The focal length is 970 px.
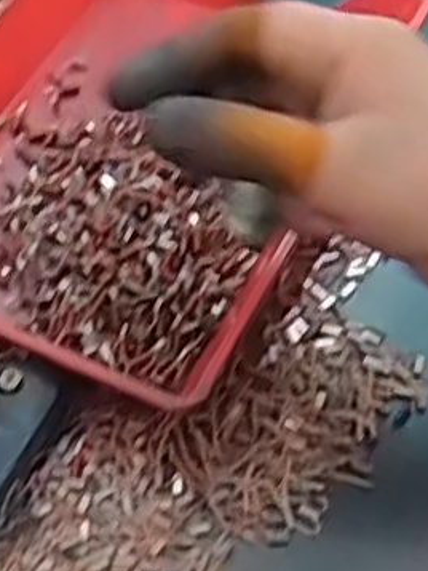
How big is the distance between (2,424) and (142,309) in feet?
0.24

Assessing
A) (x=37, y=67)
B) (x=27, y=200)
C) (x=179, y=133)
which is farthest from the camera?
(x=37, y=67)

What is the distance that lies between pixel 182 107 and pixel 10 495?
150mm

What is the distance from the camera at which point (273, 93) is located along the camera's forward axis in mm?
318

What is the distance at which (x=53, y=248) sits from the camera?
1.331ft

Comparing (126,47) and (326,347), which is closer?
(326,347)

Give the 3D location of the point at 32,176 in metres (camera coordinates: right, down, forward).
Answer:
(-0.079, -0.047, 0.428)

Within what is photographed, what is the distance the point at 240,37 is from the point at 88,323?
0.12 m

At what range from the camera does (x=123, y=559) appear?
1.078 feet

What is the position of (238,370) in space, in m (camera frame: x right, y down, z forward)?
(0.010, 0.033, 0.378)

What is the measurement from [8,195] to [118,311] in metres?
0.09

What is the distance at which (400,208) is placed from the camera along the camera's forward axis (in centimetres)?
28.3

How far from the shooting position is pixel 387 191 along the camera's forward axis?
0.923ft

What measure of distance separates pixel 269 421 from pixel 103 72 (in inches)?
7.78

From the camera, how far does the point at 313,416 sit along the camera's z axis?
1.204 ft

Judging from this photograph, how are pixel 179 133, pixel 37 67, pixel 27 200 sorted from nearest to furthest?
pixel 179 133 < pixel 27 200 < pixel 37 67

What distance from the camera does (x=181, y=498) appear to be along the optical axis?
0.34m

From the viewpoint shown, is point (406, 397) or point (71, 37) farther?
point (71, 37)

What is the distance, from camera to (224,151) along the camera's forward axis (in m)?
0.29

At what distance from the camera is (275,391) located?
372 millimetres

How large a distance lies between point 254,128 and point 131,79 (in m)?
0.06

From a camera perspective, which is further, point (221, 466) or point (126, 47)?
point (126, 47)

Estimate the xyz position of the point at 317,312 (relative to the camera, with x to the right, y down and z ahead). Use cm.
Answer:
(4.1, 1.1, 39.7)
